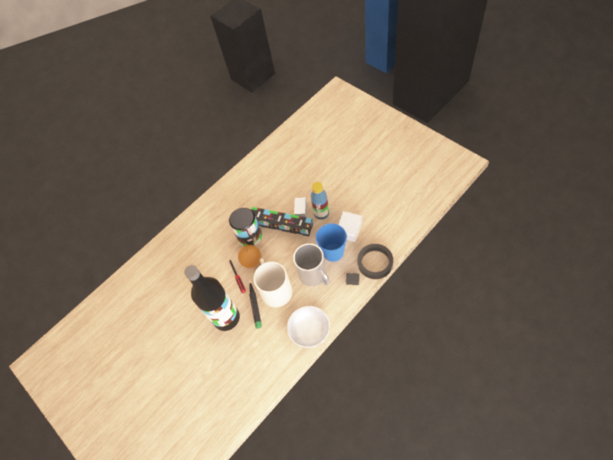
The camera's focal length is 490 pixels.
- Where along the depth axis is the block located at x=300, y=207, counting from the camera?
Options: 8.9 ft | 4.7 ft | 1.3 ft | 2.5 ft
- 4.7 ft
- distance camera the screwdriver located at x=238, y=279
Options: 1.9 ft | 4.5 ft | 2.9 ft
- 4.5 ft
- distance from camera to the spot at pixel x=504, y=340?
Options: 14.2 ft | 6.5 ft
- 6.5 ft
